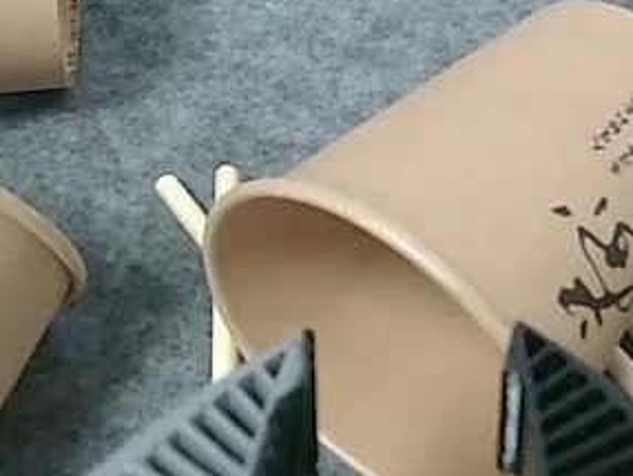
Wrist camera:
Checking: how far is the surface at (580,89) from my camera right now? Around 16.9 cm.
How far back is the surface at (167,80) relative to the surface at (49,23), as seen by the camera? Around 3.5 cm.
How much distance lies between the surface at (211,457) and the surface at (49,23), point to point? Around 12.3 cm.
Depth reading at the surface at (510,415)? Around 11.1 cm.
